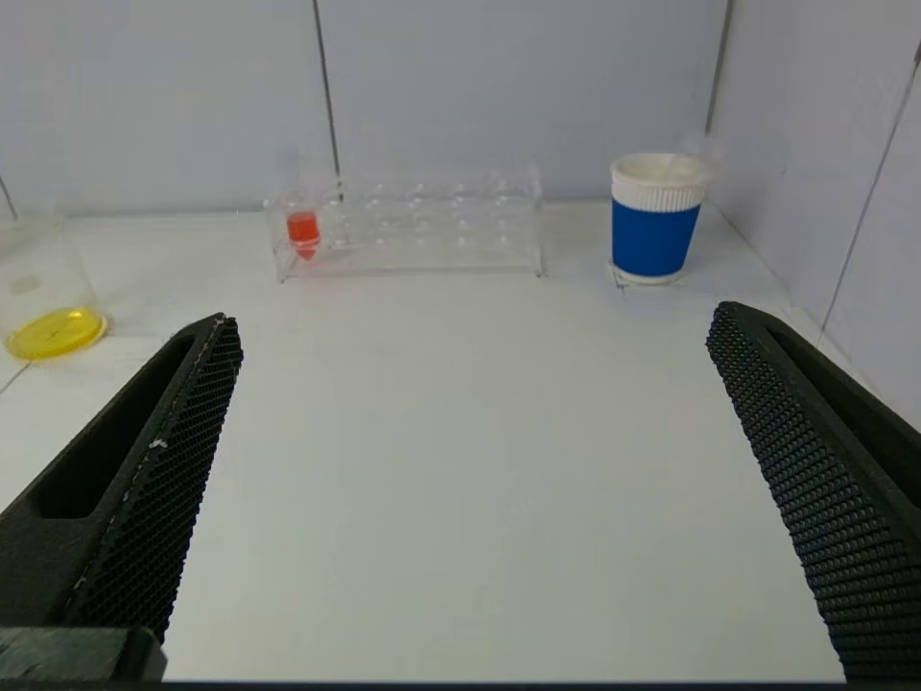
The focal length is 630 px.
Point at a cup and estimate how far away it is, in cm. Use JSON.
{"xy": [658, 185], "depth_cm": 46.5}
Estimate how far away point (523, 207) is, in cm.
64.3
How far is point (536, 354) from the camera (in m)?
0.448
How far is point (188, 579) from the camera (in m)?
0.308
